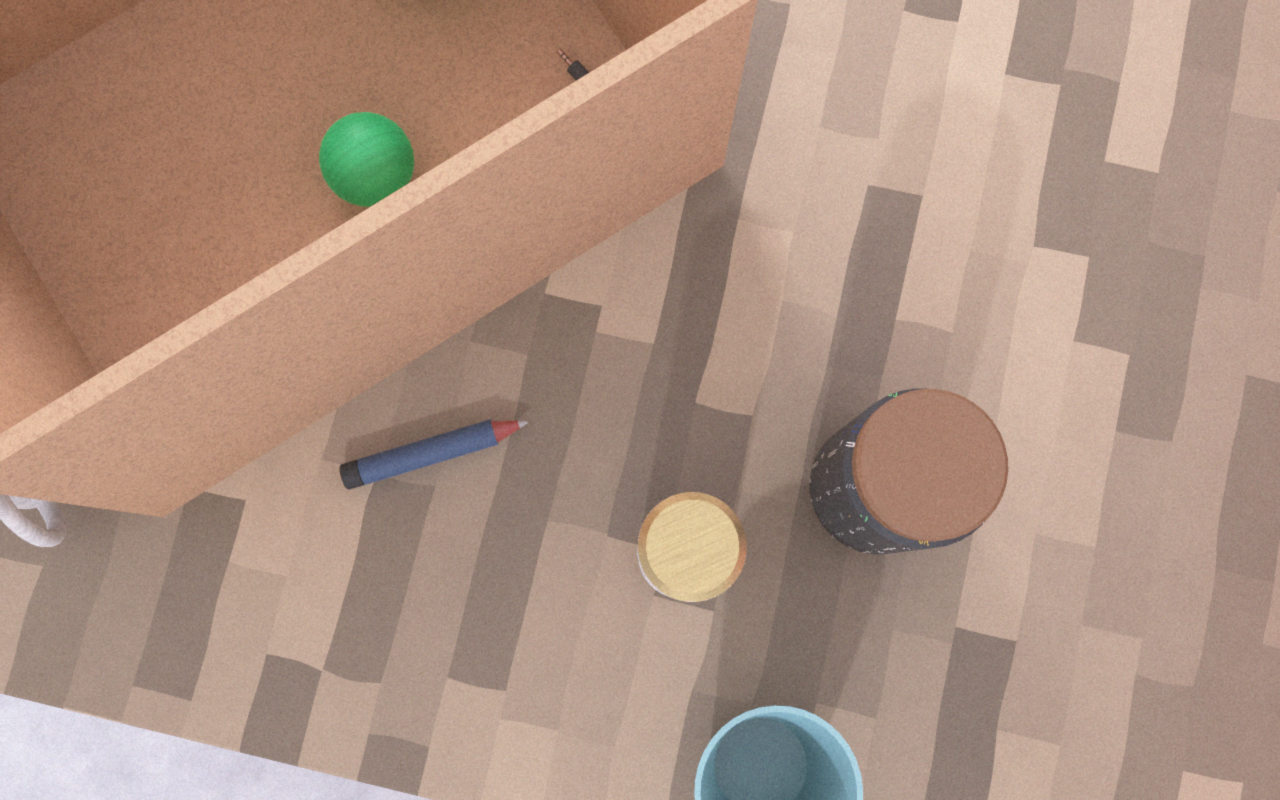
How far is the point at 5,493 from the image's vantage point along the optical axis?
537mm

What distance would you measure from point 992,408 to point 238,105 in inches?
19.72

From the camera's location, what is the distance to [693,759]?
2.289ft

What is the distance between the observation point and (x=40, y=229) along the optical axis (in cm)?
74.1

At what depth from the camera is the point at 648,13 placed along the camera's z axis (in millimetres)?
667

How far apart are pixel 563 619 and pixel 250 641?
0.602ft

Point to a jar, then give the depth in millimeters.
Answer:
(910, 473), 578 millimeters

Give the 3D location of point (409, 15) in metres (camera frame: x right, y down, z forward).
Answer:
(-0.146, -0.243, 0.763)

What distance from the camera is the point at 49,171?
74.7 centimetres

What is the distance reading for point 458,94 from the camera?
755 millimetres

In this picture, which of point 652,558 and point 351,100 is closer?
point 652,558

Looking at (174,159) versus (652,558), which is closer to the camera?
(652,558)

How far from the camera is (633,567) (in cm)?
71.4

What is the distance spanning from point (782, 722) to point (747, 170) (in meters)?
0.333

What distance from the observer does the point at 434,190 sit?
52.0 centimetres

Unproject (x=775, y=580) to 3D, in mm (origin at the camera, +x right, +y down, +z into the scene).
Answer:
(80, 107, 713)

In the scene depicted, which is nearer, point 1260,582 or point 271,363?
point 271,363

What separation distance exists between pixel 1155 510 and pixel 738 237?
298 millimetres

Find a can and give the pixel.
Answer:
(691, 547)
